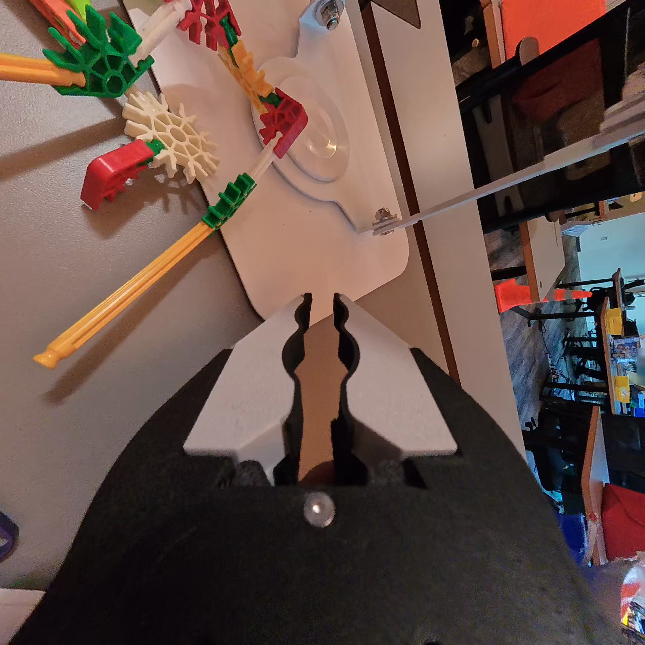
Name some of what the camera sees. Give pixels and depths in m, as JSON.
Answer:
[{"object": "white plate", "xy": [314, 251], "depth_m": 0.178}, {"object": "yellow rod", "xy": [129, 289], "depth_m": 0.100}]

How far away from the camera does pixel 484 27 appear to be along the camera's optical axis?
116.5 cm

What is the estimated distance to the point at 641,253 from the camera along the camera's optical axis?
4944 mm

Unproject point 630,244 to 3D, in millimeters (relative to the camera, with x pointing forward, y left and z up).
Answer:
(4984, -5664, 1445)

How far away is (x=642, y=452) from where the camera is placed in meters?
2.049

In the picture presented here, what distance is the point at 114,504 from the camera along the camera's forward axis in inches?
2.09

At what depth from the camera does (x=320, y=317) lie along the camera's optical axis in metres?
0.180

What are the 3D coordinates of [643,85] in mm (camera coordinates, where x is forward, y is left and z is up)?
(70, -83, 62)

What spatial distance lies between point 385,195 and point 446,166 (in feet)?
0.473

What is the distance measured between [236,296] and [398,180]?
19.5 cm

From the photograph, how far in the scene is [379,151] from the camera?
0.747 ft

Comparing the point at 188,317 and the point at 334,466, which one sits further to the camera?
the point at 334,466

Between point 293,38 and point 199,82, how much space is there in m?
0.086

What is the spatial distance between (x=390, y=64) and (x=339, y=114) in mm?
126

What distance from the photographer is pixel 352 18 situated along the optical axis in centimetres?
21.8

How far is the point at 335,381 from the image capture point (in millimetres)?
189

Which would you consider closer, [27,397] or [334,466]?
[27,397]

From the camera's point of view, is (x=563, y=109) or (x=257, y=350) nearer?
(x=257, y=350)
